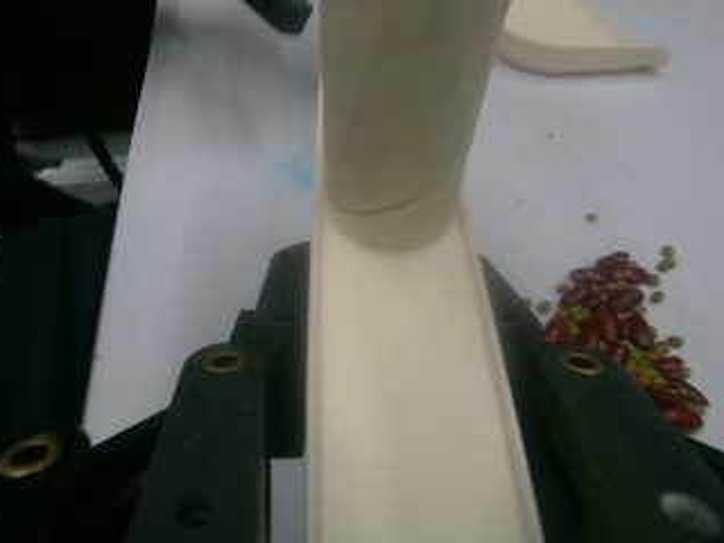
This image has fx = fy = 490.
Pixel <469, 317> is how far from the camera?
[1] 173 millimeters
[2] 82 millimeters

[2]

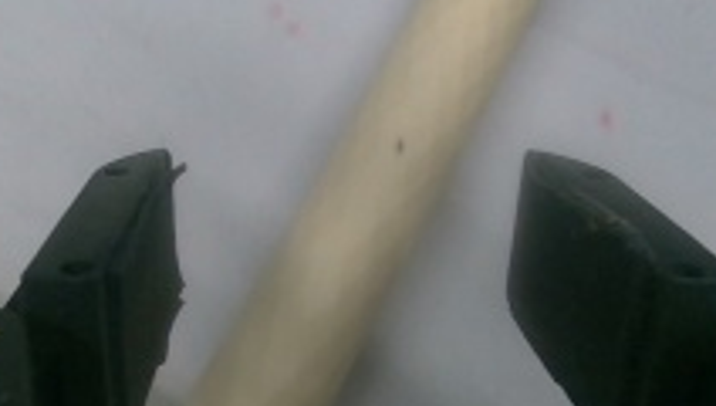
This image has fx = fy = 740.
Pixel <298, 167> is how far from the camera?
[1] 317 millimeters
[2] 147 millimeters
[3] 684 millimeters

[2]

